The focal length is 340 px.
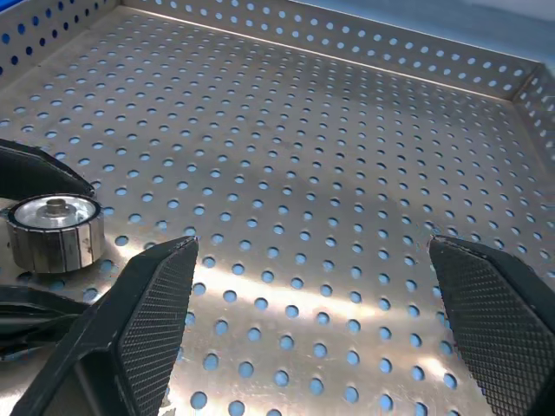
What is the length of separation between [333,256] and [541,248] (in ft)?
0.497

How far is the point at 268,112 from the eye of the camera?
27.5 centimetres

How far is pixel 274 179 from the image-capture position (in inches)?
9.00

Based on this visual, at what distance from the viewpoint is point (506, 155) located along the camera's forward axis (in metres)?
0.294

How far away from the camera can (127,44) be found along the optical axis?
0.302 m

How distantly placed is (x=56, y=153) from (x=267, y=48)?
0.218 metres

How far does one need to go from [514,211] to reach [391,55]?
0.624ft

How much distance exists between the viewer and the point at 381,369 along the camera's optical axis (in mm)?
162

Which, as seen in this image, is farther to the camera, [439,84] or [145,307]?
[439,84]

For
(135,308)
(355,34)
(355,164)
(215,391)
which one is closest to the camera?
(135,308)

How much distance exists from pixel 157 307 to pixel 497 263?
0.244 feet

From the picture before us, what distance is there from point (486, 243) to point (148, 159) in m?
0.228

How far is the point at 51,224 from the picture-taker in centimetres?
14.7

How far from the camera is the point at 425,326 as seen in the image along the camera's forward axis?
0.589 feet

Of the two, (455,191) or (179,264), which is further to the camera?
(455,191)

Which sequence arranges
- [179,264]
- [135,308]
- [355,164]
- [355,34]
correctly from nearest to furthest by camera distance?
1. [135,308]
2. [179,264]
3. [355,164]
4. [355,34]

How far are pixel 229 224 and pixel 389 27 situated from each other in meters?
0.259

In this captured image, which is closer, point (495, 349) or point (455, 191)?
point (495, 349)

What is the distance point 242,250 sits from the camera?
0.625 feet

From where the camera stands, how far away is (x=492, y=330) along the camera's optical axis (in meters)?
0.072

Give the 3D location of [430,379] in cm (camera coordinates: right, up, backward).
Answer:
(7.5, -8.2, -16.3)

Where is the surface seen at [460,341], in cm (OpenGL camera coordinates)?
(4.6, -3.4, -8.5)

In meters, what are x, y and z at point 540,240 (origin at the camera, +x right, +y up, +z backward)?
(0.185, -0.023, -0.236)
